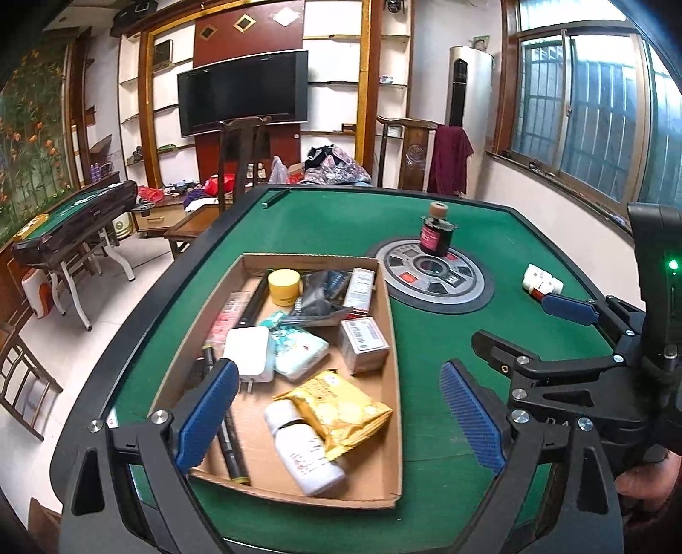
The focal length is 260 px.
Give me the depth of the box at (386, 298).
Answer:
About 294 millimeters from the camera.
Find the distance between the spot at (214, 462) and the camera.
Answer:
It's 163 millimeters away.
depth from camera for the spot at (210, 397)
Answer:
Close to 81 millimeters.
